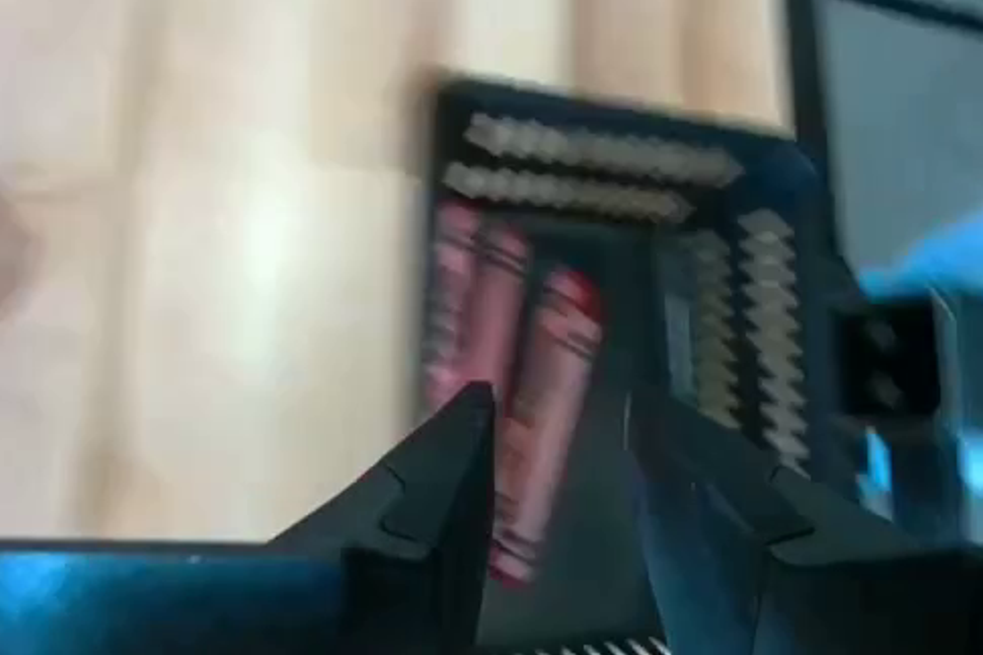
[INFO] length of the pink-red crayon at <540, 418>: 92 millimeters
